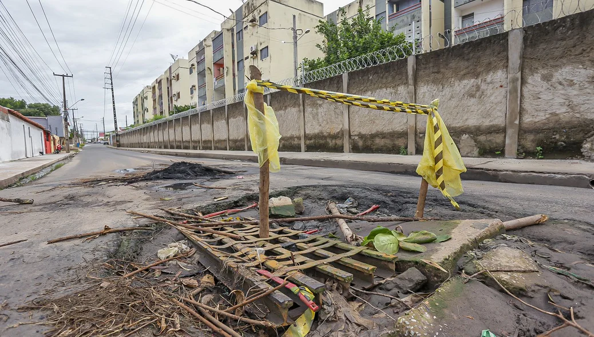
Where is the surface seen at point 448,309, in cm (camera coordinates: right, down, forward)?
(75, 70, 151)

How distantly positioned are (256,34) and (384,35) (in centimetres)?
1518

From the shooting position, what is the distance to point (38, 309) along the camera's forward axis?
1606 millimetres

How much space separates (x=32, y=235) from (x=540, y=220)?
4486 mm

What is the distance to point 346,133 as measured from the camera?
1097 cm

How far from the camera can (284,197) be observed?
3.48 meters

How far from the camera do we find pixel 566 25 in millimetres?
6125

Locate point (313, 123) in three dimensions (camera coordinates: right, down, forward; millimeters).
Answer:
(665, -1830, 12469)

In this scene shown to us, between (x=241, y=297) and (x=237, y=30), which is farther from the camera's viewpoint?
(x=237, y=30)

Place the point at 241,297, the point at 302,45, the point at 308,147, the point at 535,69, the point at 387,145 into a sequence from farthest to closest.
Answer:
the point at 302,45 → the point at 308,147 → the point at 387,145 → the point at 535,69 → the point at 241,297

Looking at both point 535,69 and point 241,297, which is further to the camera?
point 535,69

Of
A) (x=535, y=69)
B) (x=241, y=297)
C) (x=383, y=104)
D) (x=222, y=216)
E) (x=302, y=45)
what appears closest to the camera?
(x=241, y=297)

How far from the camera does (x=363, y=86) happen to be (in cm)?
1034

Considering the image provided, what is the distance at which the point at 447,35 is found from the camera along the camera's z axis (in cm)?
773

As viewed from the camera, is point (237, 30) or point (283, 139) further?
point (237, 30)

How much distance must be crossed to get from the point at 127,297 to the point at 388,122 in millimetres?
8863

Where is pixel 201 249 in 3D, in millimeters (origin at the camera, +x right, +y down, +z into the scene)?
(-778, 657, 2484)

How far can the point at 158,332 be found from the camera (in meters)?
1.46

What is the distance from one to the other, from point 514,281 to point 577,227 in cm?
133

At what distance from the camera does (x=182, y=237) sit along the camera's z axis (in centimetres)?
291

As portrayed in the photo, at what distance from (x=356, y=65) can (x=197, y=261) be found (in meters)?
9.31

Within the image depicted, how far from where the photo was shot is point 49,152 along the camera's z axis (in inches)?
1281

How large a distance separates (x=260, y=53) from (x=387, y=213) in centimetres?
2521
